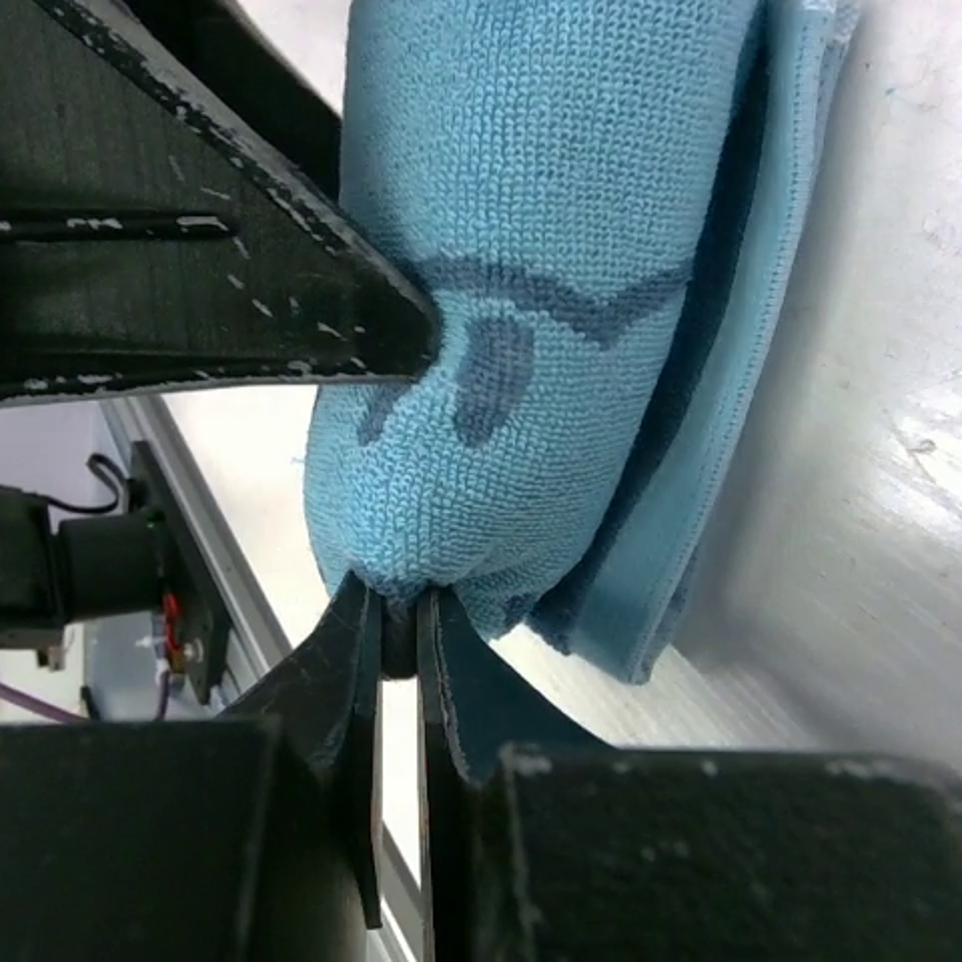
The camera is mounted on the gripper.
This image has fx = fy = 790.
**Question:** Sideways move to line up with the blue towel at pixel [586, 171], please.
Options: left 2.6 cm | right 2.6 cm
**Answer:** right 2.6 cm

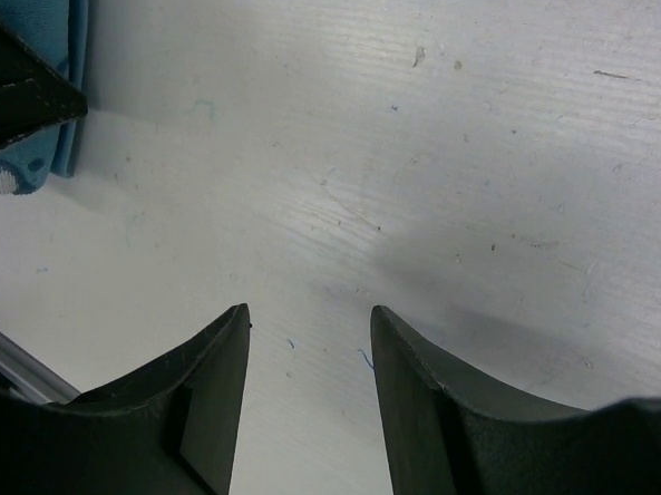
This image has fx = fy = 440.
**Question:** Sideways move to line up with the blue towel at pixel [48, 17], please.
Options: left 13.2 cm | right 13.2 cm
**Answer:** left 13.2 cm

